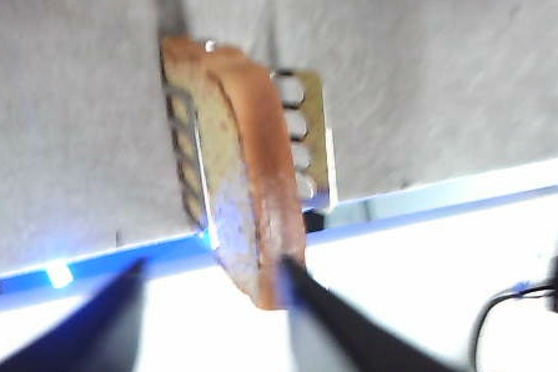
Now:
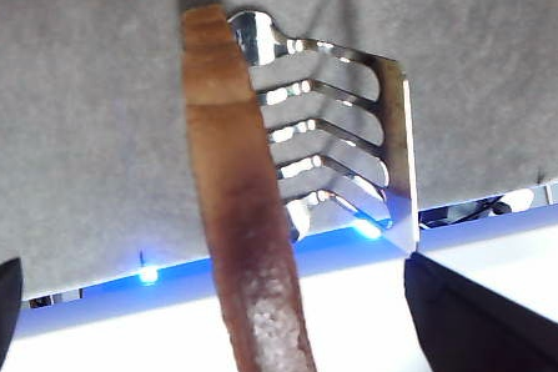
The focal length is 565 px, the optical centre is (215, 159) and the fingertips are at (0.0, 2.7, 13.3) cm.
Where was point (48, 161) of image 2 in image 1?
[52, 149]
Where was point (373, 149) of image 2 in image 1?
[298, 139]
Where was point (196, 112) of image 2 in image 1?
[221, 69]
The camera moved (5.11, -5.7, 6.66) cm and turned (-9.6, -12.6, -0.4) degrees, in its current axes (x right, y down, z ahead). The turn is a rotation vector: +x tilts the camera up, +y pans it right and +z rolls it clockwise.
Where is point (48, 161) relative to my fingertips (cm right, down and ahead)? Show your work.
In image 1: (52, 149)
Lens distortion: small
Without the rotation = (52, 149) rotated by (9.6, 12.6, 0.4) degrees = (180, 54)
Disparity in x = 180 - 48 = 132 px
Pixels from centre = 180 - 215 = -35 px
Depth = (focal length * move right - pixels from centre * move ahead) / disparity = (565 * 5.11 - (-35) * 6.66) / 132 = (2887.15 - (-233.1)) / 132 = 3120.25 / 132 = 23.6 cm
Right of the camera = (x - centre x) * depth / focal length = (48 - 215) * 23.6 / 565 = -7.0 cm
Down from the camera = (y - centre y) * depth / focal length = (161 - 159) * 23.6 / 565 = 0.1 cm
Offset = (right, down, depth) - fingertips = (-7.0, 0.1, 23.6) - (0.0, 2.7, 13.3) = (-7.0, -2.6, 10.3) cm
Would the fingertips close on that exact spot? no
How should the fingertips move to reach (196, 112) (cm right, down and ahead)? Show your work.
In image 1: (221, 69)
Lens distortion: small
Without the rotation = (221, 69) rotated by (9.6, 12.6, 0.4) degrees = (352, -36)
Disparity in x = 352 - 196 = 156 px
Pixels from centre = 352 - 215 = 137 px
Depth = (focal length * move right - pixels from centre * move ahead) / disparity = (565 * 5.11 - 137 * 6.66) / 156 = (2887.15 - 912.42) / 156 = 1974.73 / 156 = 12.7 cm
Right of the camera = (x - centre x) * depth / focal length = (196 - 215) * 12.7 / 565 = -0.4 cm
Down from the camera = (y - centre y) * depth / focal length = (112 - 159) * 12.7 / 565 = -1.1 cm
Offset = (right, down, depth) - fingertips = (-0.4, -1.1, 12.7) - (0.0, 2.7, 13.3) = (-0.4, -3.8, -0.6) cm
Would the fingertips close on that exact spot? no
